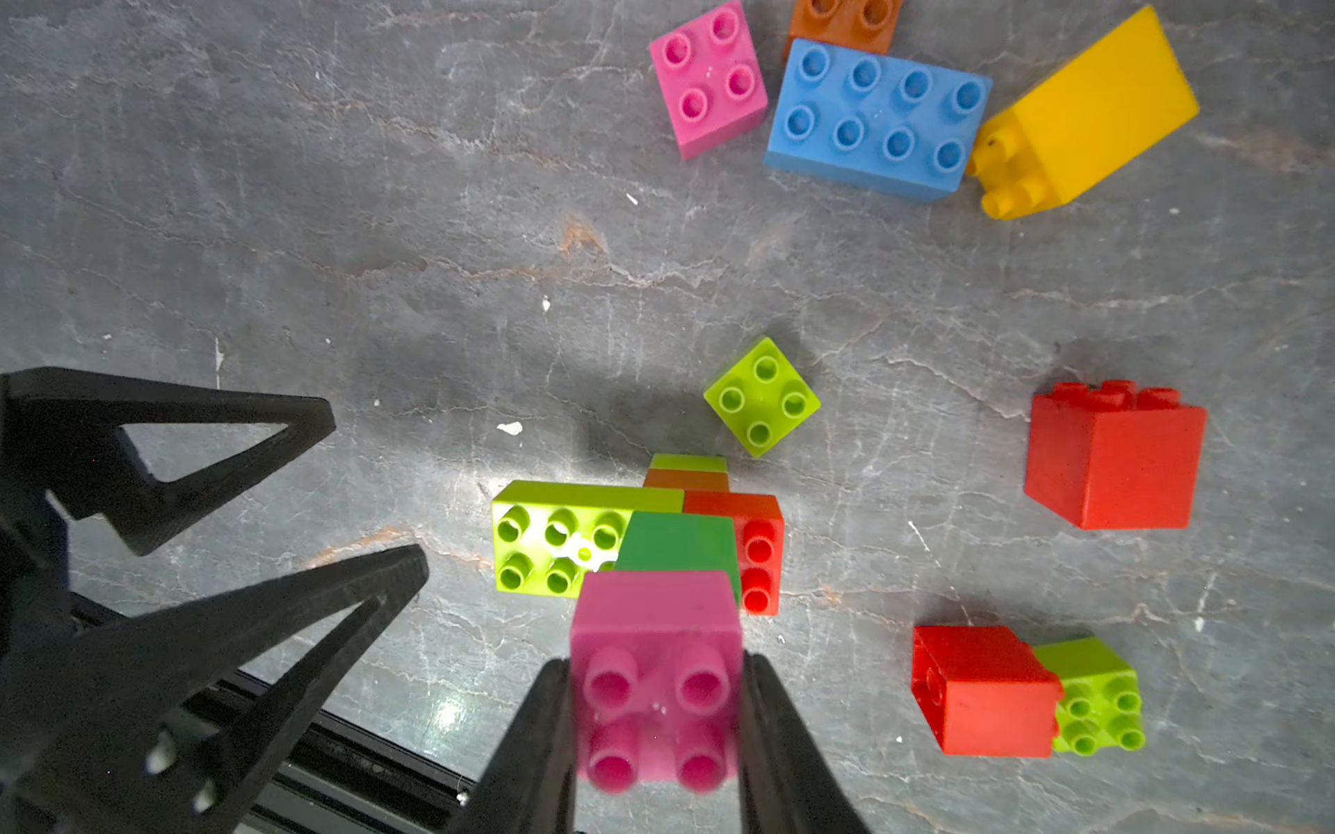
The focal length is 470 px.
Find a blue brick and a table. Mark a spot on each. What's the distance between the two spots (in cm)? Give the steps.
Blue brick: pixel (873, 115), depth ≈ 15.1 cm
Table: pixel (289, 181), depth ≈ 19.9 cm
Difference across the image ≈ 22.6 cm
Depth difference = 19.9 − 15.1 = 4.8 cm
Straight-line distance = √(difference across the image² + depth difference²) = √(22.6² + 4.8²) = 23.1 cm
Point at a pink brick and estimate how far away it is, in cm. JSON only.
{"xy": [653, 614], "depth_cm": 8.7}
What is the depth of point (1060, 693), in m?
0.174
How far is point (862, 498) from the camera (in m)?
0.198
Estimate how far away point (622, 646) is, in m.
0.084
